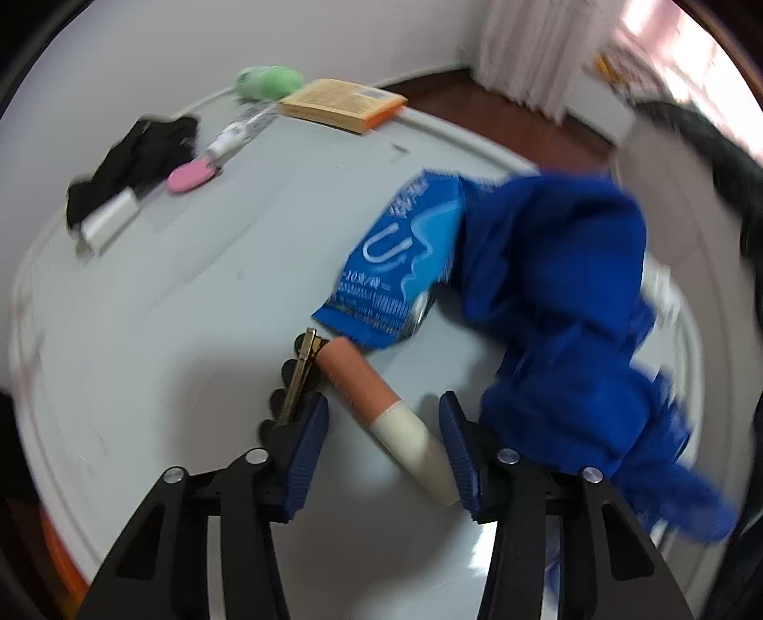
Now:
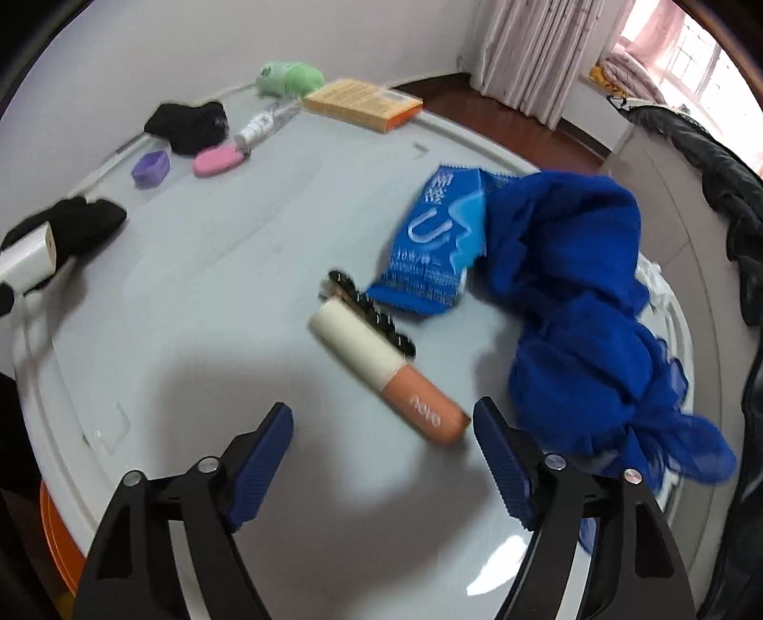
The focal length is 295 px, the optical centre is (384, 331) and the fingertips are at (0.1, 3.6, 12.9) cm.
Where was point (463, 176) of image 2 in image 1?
[439, 184]
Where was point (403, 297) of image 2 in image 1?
[350, 323]
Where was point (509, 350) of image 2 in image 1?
[483, 384]
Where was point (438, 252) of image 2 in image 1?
[389, 275]
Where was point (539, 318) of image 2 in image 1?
[521, 348]
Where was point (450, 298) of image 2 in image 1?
[397, 329]
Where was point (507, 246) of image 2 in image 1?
[483, 264]
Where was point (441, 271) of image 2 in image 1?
[390, 297]
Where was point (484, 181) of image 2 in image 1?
[463, 189]
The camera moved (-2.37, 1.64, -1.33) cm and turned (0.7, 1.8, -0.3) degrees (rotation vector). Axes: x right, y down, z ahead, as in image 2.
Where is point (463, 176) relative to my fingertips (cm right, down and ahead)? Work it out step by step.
In image 1: (439, 184)
Lens distortion: too large to triangulate
Depth by eye ~ 15.6 cm
Right of the camera ~ 4.8 cm
Down from the camera ~ -9.4 cm
From the fingertips = (right, down, depth) - fingertips = (4.8, -9.4, 15.6) - (0.1, 3.6, 12.9) = (4.7, -13.0, 2.7) cm
Between the fingers? no
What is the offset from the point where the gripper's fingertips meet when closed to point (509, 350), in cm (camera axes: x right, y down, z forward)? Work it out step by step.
In image 1: (483, 384)
Lens distortion: small
Corrected for the turn = (483, 384) rotated by (-0.7, -1.8, 0.3) degrees = (473, 388)
Disparity in y = 388 - 350 = 38 px
Pixels from centre = 388 - 331 = 57 px
Depth = (focal length * move down - pixels from centre * move ahead) / disparity = (295 * 1.64 - 57 * (-1.33)) / 38 = (483.8 - (-75.81)) / 38 = 559.61 / 38 = 14.7 cm
Right of the camera ~ 6.7 cm
Down from the camera ~ 1.0 cm
From the fingertips = (right, down, depth) - fingertips = (6.7, 1.0, 14.7) - (0.1, 3.6, 12.9) = (6.6, -2.6, 1.8) cm
Between the fingers? no
